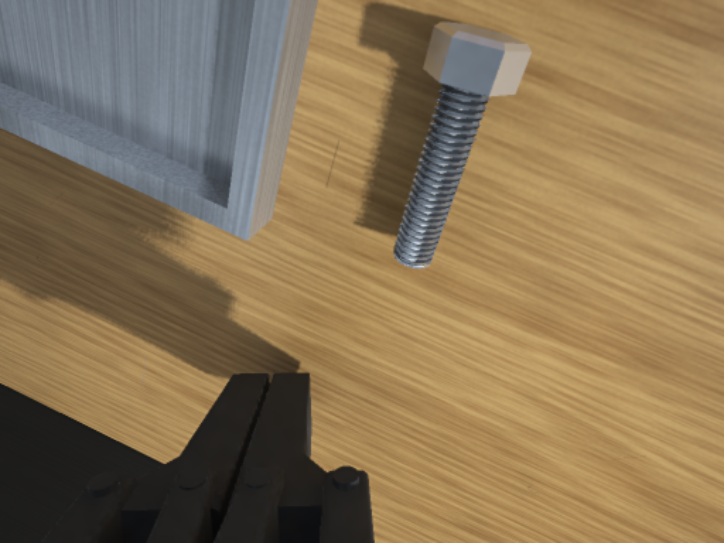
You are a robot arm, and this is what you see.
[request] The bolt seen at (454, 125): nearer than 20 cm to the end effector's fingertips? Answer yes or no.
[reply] Yes.
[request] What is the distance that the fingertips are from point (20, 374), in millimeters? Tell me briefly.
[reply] The distance separating point (20, 374) from the fingertips is 129 mm.
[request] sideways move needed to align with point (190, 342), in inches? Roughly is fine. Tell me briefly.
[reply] The side offset from the fingertips to point (190, 342) works out to 1 in left.
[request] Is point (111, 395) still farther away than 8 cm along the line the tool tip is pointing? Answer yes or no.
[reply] No.
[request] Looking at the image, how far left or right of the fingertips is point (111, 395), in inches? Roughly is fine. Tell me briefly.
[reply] To line the gripper up with point (111, 395), it needs to move 3 in left.
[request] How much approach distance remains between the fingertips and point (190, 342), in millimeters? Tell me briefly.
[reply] The along-axis distance from the fingertips to point (190, 342) works out to 16 mm.
